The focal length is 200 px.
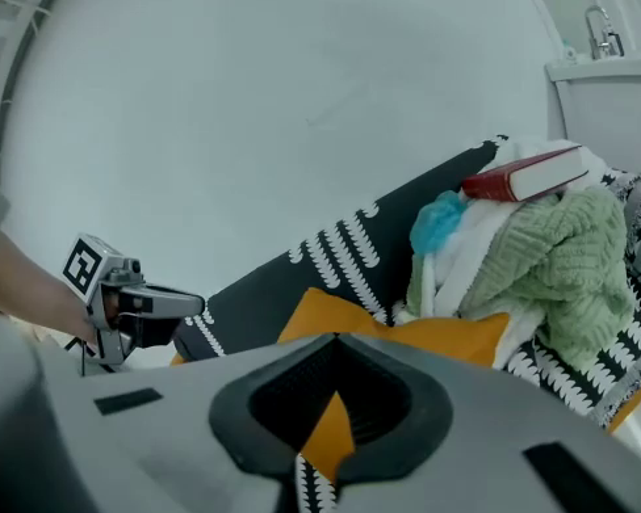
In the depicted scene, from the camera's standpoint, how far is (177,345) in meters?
0.683

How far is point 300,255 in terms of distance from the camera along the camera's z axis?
1.931 feet

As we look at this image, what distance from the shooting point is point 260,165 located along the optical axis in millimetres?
521

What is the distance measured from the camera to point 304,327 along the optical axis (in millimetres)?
455

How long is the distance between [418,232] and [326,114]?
0.387 metres

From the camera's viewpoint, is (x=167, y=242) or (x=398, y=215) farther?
(x=167, y=242)

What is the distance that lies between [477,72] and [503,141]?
0.231 meters

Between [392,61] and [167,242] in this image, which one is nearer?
[392,61]

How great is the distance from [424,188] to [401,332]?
0.385 meters

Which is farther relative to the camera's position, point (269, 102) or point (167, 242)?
point (167, 242)

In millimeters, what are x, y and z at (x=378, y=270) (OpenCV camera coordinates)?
(166, 44, 553)

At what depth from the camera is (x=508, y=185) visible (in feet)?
0.702

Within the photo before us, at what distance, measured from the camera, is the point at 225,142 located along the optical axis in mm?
492

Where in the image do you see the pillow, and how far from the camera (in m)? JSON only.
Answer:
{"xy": [445, 336], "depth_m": 0.271}

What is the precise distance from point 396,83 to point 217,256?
0.775 m

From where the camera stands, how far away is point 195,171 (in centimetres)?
53.4

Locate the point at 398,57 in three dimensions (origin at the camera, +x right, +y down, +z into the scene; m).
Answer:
(0.201, -0.534, 0.351)

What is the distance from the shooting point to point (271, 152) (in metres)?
0.503
